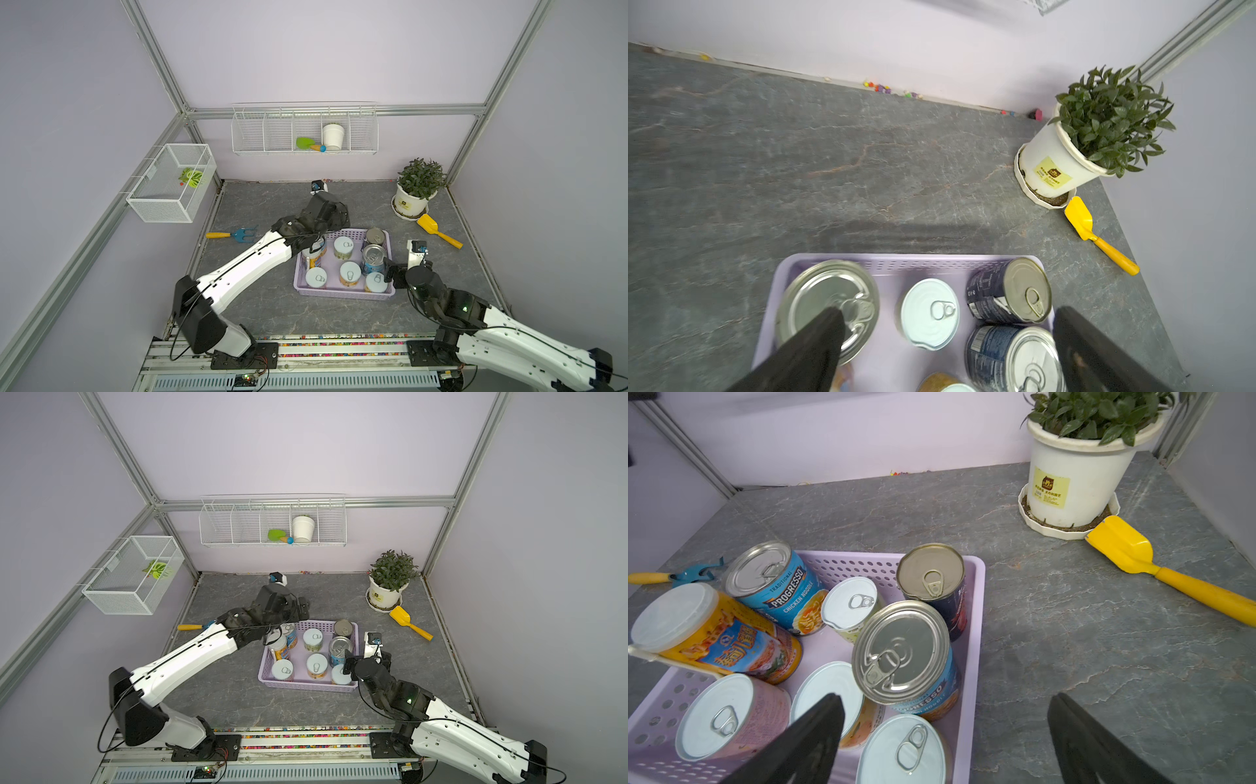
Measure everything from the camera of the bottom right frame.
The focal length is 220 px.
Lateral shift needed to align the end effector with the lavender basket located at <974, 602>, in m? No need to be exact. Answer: 0.03m to the right to line up with the lavender basket located at <974, 602>.
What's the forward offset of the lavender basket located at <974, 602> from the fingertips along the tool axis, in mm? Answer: 141mm or so.
